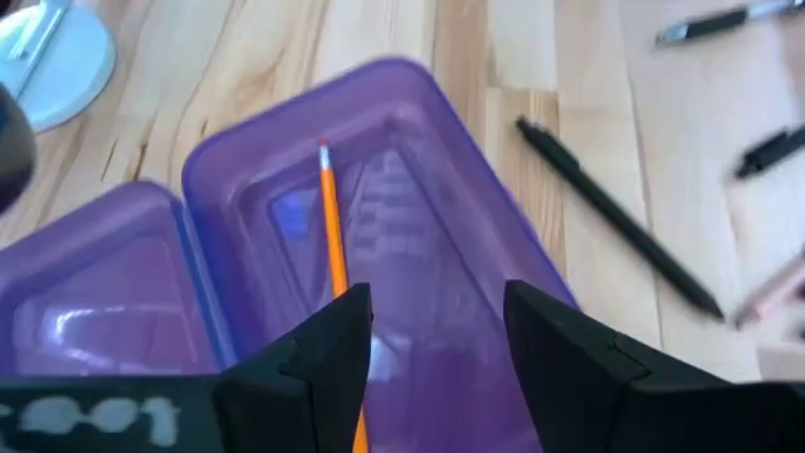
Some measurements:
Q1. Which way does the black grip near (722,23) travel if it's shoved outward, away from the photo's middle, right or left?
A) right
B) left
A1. A) right

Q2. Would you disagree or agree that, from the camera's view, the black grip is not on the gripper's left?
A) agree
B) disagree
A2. A) agree

